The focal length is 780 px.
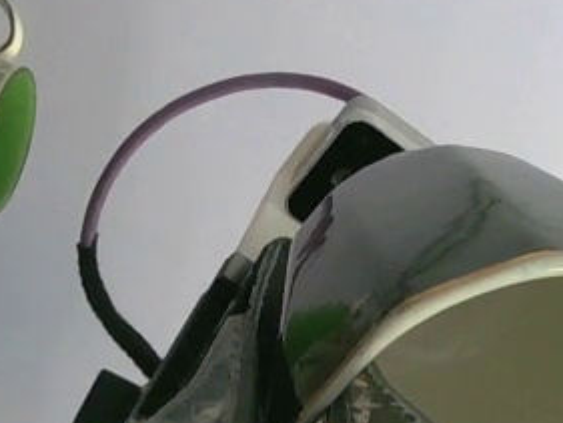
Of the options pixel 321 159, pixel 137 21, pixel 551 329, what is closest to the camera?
pixel 551 329

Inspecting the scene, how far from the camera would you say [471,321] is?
16.2 centimetres

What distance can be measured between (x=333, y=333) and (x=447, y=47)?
621 mm

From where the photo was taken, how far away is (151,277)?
2.338 feet

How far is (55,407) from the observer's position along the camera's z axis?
2.385 feet

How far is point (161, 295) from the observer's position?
716 millimetres

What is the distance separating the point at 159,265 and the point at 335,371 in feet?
2.023

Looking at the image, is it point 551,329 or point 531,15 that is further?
point 531,15

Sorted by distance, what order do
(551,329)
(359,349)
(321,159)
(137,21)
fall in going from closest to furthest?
1. (359,349)
2. (551,329)
3. (321,159)
4. (137,21)

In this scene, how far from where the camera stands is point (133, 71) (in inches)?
27.09

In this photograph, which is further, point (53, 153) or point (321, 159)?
point (53, 153)

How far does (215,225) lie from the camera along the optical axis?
70.9 centimetres

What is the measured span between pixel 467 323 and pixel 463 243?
57 millimetres

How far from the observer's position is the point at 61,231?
27.71 inches

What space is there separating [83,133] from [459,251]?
0.623 metres

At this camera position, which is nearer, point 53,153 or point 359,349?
point 359,349

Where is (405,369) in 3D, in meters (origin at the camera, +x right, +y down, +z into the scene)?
(0.026, 0.033, 0.160)

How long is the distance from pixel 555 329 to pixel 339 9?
569mm

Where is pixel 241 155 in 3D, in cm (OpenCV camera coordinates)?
(-3.5, -5.0, 70.1)

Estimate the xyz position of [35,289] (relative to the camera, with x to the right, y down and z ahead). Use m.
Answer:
(-0.222, 0.071, 0.710)

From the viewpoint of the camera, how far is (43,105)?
0.688m

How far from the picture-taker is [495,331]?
0.527 ft

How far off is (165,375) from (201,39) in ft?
1.673
